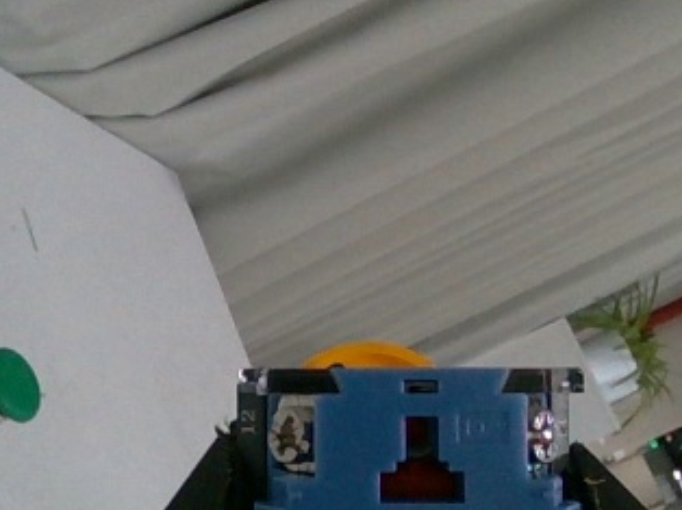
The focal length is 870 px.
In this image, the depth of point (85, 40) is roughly 69cm.
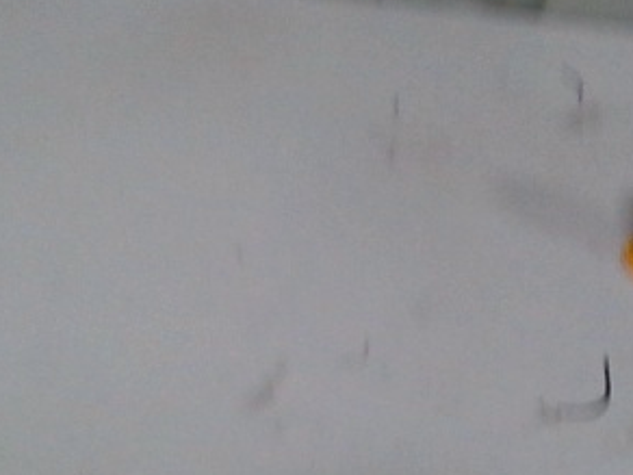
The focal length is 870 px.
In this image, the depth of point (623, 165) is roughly 52cm.
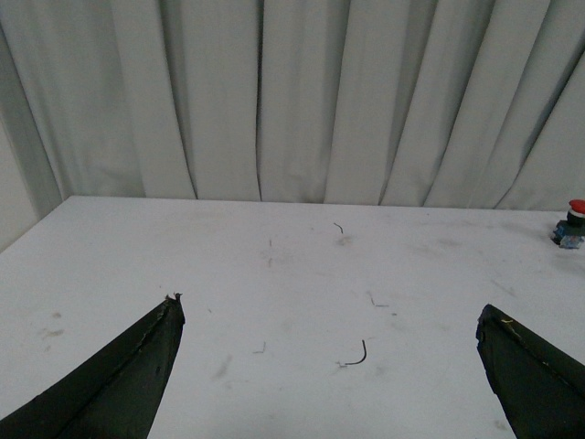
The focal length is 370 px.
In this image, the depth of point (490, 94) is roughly 55cm.
